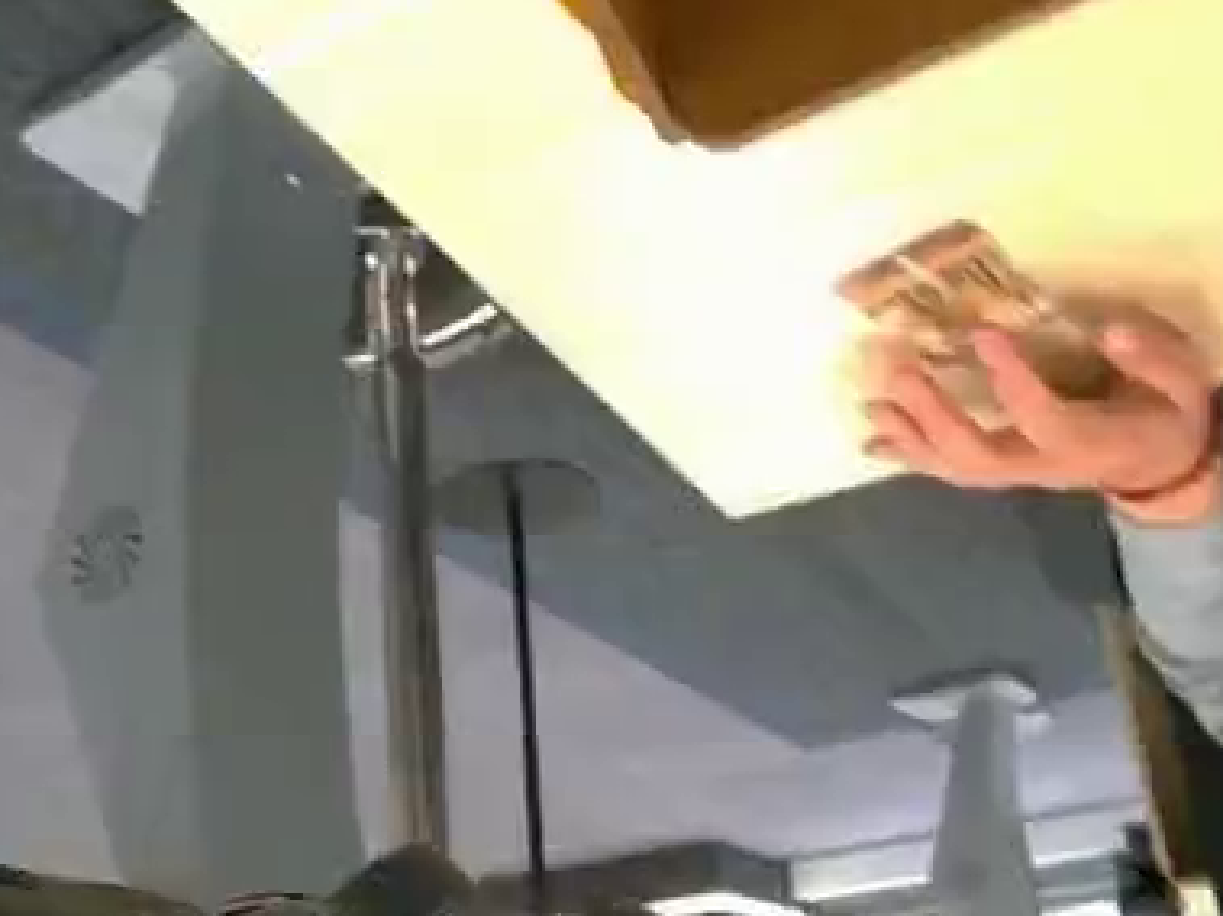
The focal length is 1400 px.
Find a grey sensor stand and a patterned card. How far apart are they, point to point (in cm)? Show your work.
Grey sensor stand: at (192, 588), depth: about 116.5 cm
Patterned card: at (937, 288), depth: about 49.9 cm
Difference in the image plane: about 45.1 cm
Depth difference = 116.5 - 49.9 = 66.6 cm
Straight-line distance = sqrt(difference in the image plane^2 + depth difference^2) = sqrt(45.1^2 + 66.6^2) = 80.4 cm
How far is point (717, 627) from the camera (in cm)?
311.6
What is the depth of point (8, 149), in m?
1.45
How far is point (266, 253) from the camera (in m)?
1.33
